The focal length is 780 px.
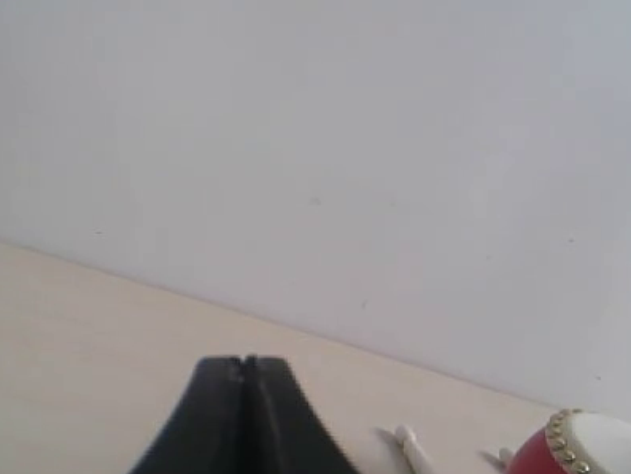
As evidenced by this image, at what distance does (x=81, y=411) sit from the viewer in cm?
49.3

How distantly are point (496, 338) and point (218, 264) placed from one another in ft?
0.905

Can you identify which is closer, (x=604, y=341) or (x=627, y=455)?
(x=627, y=455)

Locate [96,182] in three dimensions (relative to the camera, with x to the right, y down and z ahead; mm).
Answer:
(-190, -47, 665)

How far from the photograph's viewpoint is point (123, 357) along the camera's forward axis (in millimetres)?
570

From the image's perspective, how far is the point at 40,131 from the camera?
25.26 inches

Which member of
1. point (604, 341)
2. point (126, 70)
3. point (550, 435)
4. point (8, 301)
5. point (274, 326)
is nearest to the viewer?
point (550, 435)

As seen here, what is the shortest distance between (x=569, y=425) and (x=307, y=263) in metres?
0.303

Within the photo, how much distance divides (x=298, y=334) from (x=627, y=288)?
30.9cm

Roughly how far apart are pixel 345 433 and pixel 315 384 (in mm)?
62

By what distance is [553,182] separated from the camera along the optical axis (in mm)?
716

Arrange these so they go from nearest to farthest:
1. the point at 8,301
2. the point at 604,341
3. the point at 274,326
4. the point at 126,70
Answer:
the point at 8,301
the point at 126,70
the point at 274,326
the point at 604,341

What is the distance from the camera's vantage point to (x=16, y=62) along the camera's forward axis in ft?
2.025

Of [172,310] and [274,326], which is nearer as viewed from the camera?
[172,310]

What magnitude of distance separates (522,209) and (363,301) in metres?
0.164

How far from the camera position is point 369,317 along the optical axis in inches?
29.43

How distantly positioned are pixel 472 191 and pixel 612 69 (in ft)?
0.494

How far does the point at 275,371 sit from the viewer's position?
11.3cm

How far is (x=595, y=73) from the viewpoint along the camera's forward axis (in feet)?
2.235

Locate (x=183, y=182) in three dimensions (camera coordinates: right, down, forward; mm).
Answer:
(-115, -48, 674)

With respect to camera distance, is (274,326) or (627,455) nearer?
(627,455)

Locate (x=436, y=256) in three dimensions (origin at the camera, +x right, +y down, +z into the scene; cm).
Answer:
(11.0, 1.8, 73.1)

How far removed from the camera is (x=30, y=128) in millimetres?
639
